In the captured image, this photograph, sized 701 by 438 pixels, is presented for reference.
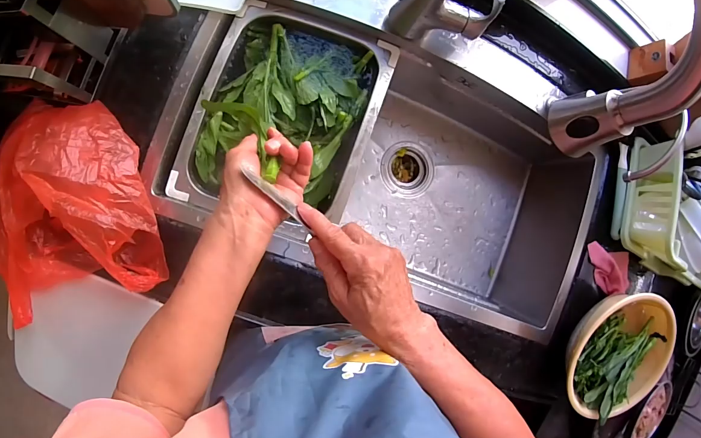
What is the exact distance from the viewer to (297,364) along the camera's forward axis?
1.117 feet

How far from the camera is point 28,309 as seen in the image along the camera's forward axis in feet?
1.35

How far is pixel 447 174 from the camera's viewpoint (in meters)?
0.79

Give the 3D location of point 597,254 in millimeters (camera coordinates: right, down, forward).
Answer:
(480, 51, 599)

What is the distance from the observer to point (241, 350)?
44.1 cm

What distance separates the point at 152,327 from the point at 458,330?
0.45 metres

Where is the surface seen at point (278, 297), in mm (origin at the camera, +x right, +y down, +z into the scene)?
(-103, 111, 513)

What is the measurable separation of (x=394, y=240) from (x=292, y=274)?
1.014 ft

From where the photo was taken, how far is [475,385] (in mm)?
343

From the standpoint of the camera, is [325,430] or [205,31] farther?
[205,31]

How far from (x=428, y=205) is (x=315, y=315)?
38.0 cm

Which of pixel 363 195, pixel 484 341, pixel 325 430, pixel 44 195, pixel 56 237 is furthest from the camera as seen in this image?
pixel 363 195

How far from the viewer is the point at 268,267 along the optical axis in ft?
1.66

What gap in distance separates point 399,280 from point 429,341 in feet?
0.23

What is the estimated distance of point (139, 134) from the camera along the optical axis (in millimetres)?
463

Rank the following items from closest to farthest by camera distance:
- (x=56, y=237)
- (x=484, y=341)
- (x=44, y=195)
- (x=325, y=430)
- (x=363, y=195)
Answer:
(x=325, y=430)
(x=44, y=195)
(x=56, y=237)
(x=484, y=341)
(x=363, y=195)

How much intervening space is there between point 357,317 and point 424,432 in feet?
0.49

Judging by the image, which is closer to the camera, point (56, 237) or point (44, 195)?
point (44, 195)

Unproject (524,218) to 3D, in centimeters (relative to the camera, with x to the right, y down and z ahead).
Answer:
(41.2, -1.0, 81.3)

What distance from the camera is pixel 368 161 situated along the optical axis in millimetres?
752

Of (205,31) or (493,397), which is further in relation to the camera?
(205,31)

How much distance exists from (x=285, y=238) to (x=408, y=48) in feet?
1.20

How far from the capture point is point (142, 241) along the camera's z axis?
463mm
